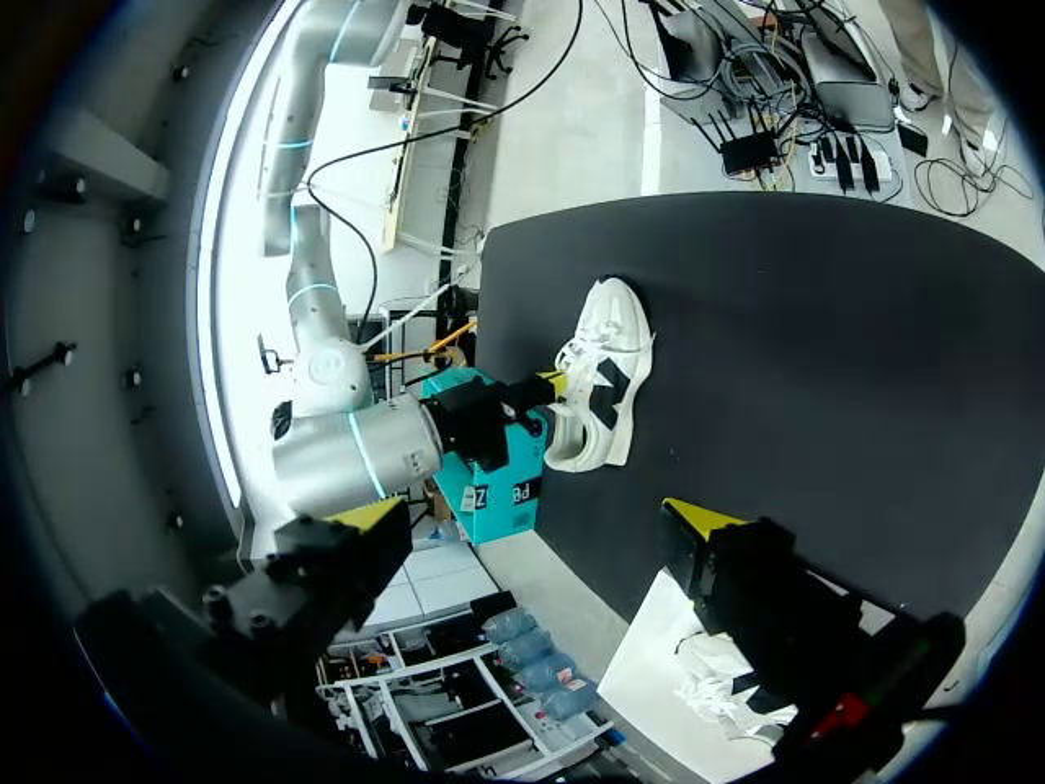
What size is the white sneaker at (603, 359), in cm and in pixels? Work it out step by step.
Real size: about 27.6 cm
Opposite edges: (592, 469), (612, 277)
Size in the image = sqrt((612 - 592)^2 + (469 - 277)^2) = 193 px
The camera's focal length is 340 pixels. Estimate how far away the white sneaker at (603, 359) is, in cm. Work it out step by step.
Depth = focal length * real size / size in the image = 340 * 27.6 / 193 = 48.6 cm
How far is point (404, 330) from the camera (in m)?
3.205
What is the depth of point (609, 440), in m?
0.485
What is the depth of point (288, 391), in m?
2.754
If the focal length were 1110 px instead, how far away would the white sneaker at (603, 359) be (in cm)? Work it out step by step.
Depth = focal length * real size / size in the image = 1110 * 27.6 / 193 = 158.7 cm
